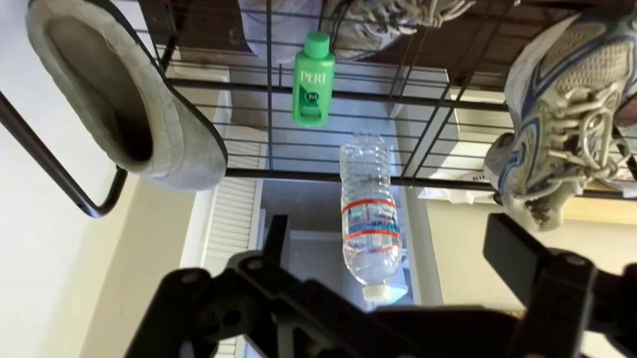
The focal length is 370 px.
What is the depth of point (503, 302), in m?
1.308
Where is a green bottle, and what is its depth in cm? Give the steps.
Pixel: (313, 82)
Edge pixels: (310, 126), (317, 32)
Span in the image = sqrt((317 - 310)^2 + (126 - 32)^2) = 94 px
Physical span ≈ 10.0 cm
Depth = focal length * physical span / span in the image = 370 * 10.0 / 94 = 39.4 cm
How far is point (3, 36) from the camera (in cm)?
66.7
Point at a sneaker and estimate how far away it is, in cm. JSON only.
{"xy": [573, 119], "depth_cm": 33.8}
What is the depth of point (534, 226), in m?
0.430
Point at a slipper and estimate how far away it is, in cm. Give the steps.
Pixel: (164, 119)
Edge pixels: (83, 124), (157, 64)
Span in the image = sqrt((157 - 83)^2 + (124 - 64)^2) = 95 px
Physical span ≈ 9.2 cm
Depth = focal length * physical span / span in the image = 370 * 9.2 / 95 = 35.8 cm
